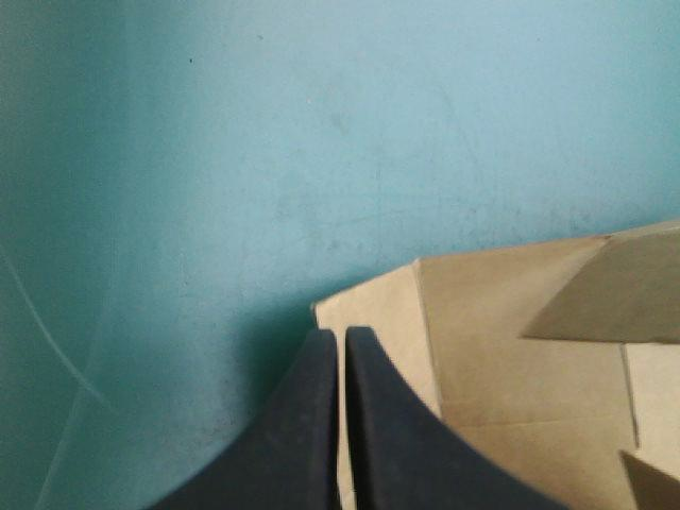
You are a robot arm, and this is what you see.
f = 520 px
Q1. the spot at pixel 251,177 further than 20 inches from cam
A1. No

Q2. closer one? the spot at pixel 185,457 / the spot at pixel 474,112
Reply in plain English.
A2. Weighing the spot at pixel 185,457 against the spot at pixel 474,112 for camera distance, the nearer is the spot at pixel 185,457.

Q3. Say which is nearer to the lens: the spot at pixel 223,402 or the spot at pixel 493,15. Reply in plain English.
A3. Depth-wise, of the spot at pixel 223,402 and the spot at pixel 493,15, the nearer is the spot at pixel 223,402.

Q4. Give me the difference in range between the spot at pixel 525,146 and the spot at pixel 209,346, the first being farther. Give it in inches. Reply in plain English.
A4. With the spot at pixel 209,346 set to zero depth, the spot at pixel 525,146 sits at 4.2 inches.

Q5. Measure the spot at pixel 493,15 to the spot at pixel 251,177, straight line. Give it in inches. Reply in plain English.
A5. Between the spot at pixel 493,15 and the spot at pixel 251,177, the distance is 9.3 inches.

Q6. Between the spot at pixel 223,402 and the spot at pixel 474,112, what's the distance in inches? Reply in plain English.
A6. The segment joining the spot at pixel 223,402 and the spot at pixel 474,112 has a length of 10.3 inches.

